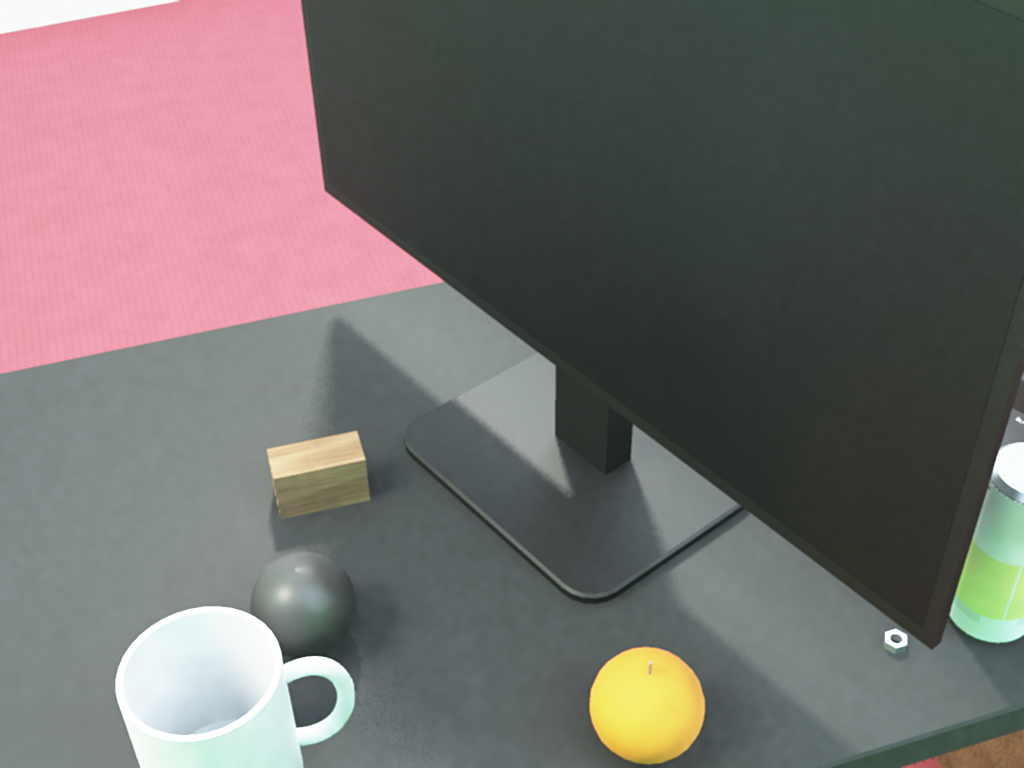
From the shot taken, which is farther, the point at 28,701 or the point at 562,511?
the point at 562,511

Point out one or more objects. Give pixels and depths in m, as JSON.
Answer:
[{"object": "nut", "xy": [896, 637], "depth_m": 0.887}, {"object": "ball", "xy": [304, 603], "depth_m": 0.843}]

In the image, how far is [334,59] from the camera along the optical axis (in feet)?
3.321

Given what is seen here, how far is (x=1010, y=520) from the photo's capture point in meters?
0.812

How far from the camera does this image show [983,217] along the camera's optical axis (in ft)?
1.999

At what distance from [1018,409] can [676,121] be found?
0.424m

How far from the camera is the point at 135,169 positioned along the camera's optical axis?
293.2 cm

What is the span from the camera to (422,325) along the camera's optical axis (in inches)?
44.72

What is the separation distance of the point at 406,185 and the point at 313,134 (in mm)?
2086

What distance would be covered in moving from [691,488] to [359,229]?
6.126 feet

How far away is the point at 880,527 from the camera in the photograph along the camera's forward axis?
758 millimetres

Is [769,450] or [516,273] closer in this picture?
[769,450]

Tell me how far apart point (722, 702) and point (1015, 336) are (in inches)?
13.05

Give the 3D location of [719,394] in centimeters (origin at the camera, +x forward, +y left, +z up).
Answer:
(82.1, -12.3, -0.6)

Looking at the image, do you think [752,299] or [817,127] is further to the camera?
[752,299]

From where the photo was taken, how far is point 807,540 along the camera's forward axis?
32.14 inches

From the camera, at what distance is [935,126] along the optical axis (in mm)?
608

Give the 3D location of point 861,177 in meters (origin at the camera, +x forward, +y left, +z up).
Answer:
(0.656, -0.166, 0.098)
